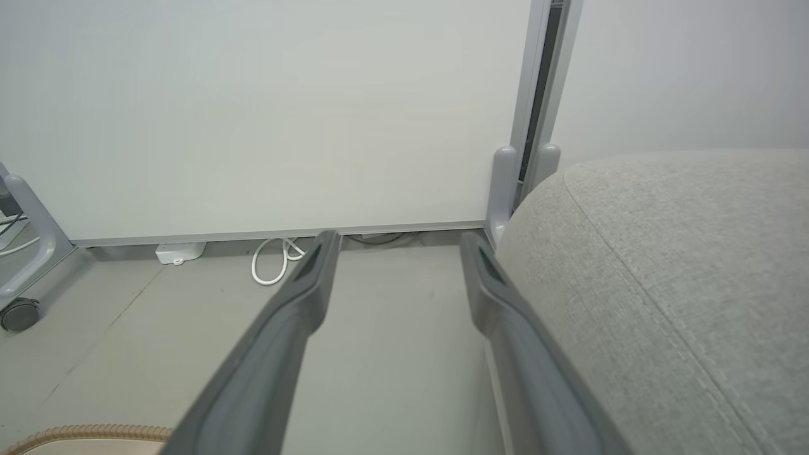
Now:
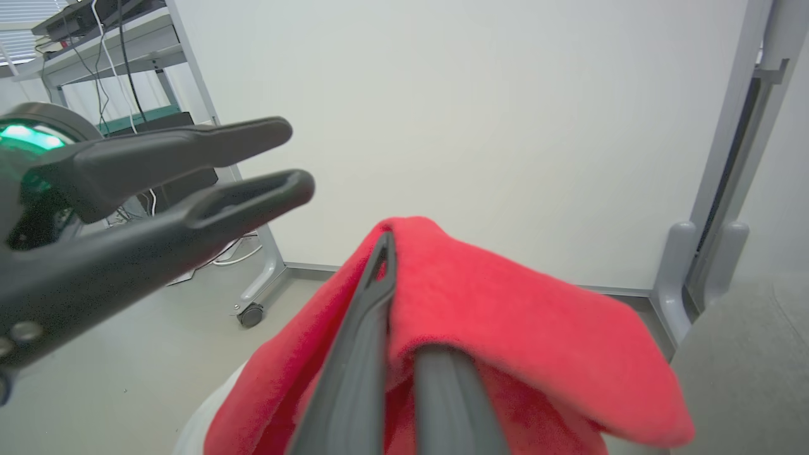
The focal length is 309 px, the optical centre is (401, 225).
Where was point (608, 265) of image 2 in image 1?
[445, 199]
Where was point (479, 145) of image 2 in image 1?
[288, 61]
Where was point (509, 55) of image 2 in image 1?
out of view
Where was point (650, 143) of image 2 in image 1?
[466, 60]
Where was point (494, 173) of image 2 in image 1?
[312, 98]
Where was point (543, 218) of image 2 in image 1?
[375, 152]
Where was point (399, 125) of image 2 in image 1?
[180, 33]
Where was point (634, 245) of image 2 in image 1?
[465, 175]
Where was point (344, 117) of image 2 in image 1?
[102, 22]
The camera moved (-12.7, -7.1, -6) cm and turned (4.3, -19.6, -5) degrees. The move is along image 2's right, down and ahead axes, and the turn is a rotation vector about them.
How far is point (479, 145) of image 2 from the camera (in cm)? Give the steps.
Match in image 1: (288, 61)
Lens distortion: small
Without the rotation = (288, 61) rotated by (-4.3, 19.6, 5) degrees = (412, 93)
Disparity in x = 412 - 479 = -67 px
Pixels from centre = 412 - 401 = 11 px
Depth = (focal length · move right - pixels from centre · move ahead) / disparity = (309 · (-12.7) - 11 · (-6)) / (-67) = (-3924.3 - (-66)) / (-67) = -3858.3 / (-67) = 57.6 cm
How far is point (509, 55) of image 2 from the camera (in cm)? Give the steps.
Match in image 1: out of view, so can't triangulate
Estimated depth ≈ 48.4 cm
